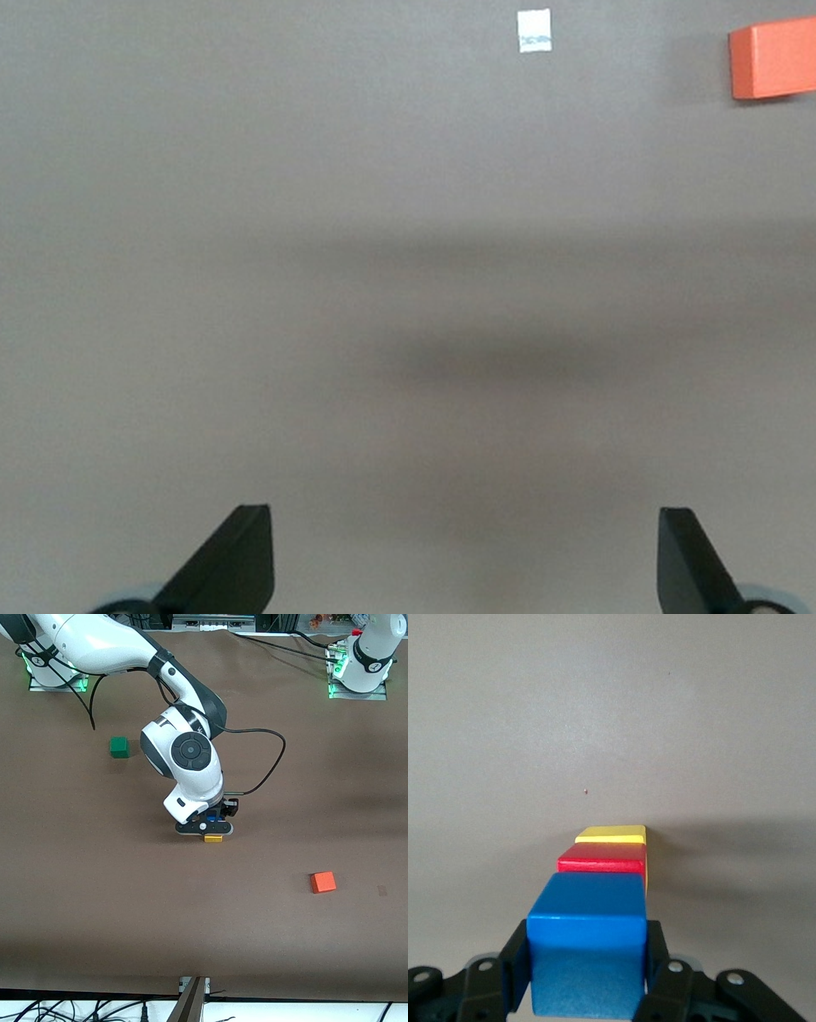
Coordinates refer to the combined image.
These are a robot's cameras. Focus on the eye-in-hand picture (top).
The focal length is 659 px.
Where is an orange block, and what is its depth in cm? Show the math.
Location: (778, 59)
Opposite edges: (773, 23), (781, 96)
Apparent span = sqrt((781 - 773)^2 + (96 - 23)^2) = 73 px
True span: about 5.0 cm
Depth = focal length * true span / apparent span = 659 * 5.0 / 73 = 45.1 cm
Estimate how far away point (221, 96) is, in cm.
50.1
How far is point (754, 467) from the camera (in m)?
0.58
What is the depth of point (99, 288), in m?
0.54
